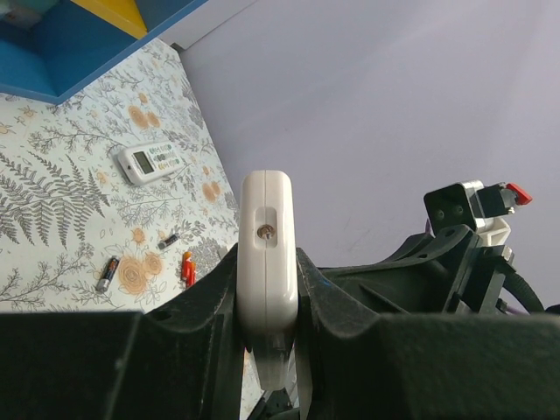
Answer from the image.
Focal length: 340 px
Checking: how far is the remote control at [266, 254] from my camera right now (centimetres)?
9 centimeters

What's the camera depth reading for the spot at pixel [265, 401] (centimetres)?
52 centimeters

is the spot at pixel [73, 137] nearer to camera compared to the spot at pixel [162, 54]
Answer yes or no.
Yes

Does the spot at pixel [383, 286] appear deeper in the image than the spot at pixel [506, 160]? Answer yes or no.
No

I'd like the distance from the camera to the spot at pixel [427, 247]. [centimetres]
23 centimeters

